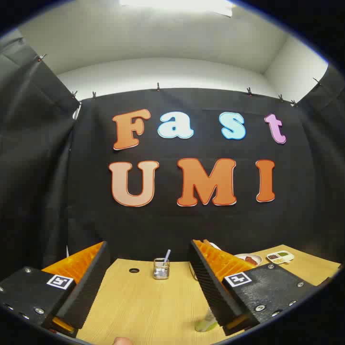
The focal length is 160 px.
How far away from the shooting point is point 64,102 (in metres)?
0.876

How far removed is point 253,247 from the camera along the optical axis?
0.812 meters

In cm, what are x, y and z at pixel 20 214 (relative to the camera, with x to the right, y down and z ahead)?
(-69.9, 22.5, 44.8)

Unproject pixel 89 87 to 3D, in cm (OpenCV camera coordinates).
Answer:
(-82.6, -105.6, 126.8)

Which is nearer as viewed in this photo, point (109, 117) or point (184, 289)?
point (184, 289)

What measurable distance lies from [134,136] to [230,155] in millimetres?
631

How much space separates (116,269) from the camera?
620 millimetres

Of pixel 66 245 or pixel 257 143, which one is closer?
pixel 66 245

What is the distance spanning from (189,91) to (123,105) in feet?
1.771

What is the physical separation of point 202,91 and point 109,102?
75.9cm

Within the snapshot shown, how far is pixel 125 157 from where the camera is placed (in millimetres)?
931

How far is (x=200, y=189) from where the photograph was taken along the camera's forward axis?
0.880 meters

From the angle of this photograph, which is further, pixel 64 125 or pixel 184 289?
pixel 64 125

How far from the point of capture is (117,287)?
1.503ft

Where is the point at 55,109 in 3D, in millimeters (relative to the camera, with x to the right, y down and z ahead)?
(-769, -516, 770)

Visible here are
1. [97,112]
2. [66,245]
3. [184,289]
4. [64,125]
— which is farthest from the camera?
[97,112]

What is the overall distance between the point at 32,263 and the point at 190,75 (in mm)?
2131

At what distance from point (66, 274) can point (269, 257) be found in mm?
1010

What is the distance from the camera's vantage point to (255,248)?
81.0 cm

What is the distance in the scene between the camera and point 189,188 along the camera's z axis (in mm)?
879

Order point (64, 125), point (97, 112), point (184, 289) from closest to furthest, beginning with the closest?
point (184, 289), point (64, 125), point (97, 112)

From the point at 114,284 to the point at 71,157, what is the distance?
93.3cm

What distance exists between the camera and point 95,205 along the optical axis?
84.4cm
